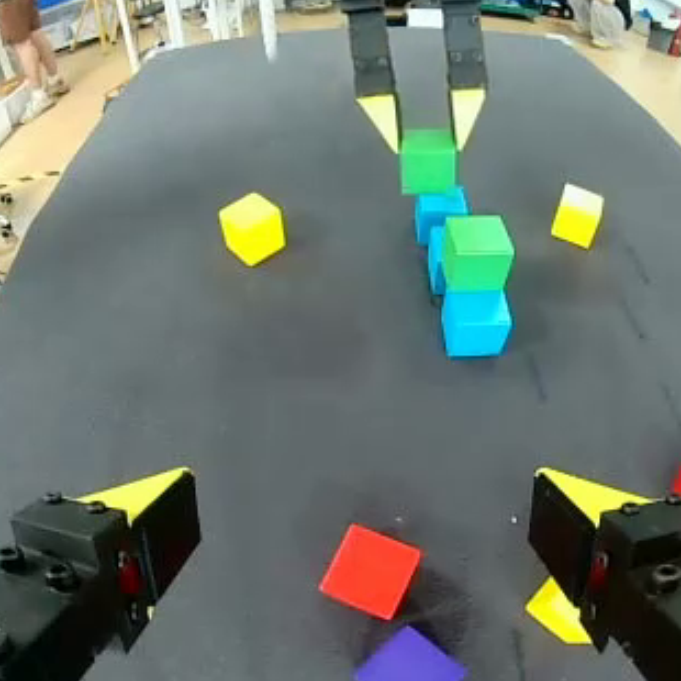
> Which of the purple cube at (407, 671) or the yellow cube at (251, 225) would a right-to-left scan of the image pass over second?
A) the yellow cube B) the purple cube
A
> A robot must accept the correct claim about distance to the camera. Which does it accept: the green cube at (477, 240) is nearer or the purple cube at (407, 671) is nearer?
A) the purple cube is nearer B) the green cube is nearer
A
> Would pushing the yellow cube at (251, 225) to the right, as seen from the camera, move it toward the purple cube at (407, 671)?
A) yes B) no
A
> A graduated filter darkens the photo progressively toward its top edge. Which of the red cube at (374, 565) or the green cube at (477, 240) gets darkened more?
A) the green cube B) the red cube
A
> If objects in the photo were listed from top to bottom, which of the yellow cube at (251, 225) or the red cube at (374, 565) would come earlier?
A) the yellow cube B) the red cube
A
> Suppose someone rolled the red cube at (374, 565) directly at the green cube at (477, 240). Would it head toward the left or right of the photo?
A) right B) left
A
